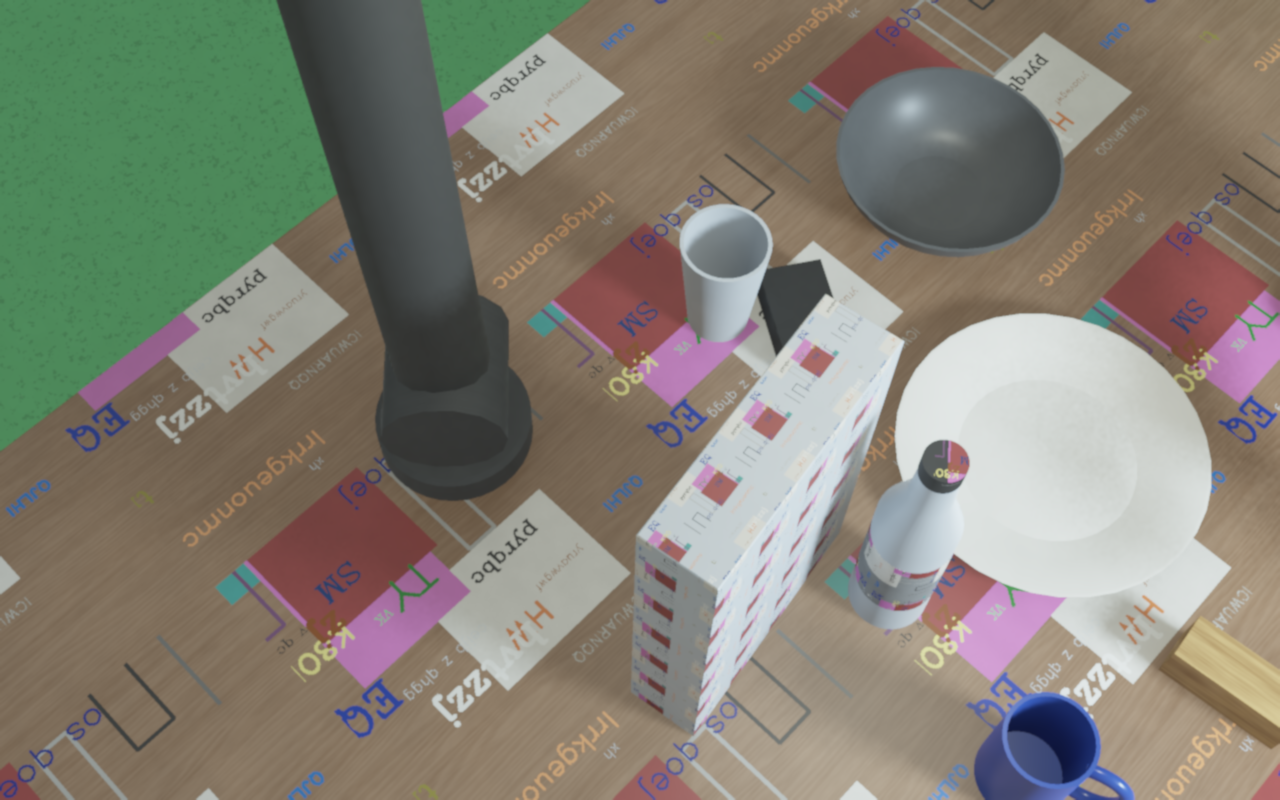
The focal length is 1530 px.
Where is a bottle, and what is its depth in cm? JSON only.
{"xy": [910, 539], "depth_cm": 101.2}
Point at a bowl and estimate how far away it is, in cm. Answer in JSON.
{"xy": [949, 161], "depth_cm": 134.2}
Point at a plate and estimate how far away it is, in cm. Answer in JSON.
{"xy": [1061, 453], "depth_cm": 121.1}
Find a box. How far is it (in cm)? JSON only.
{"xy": [755, 512], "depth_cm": 86.3}
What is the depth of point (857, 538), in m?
1.18
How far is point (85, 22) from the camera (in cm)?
243.5
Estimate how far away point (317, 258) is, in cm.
129.0
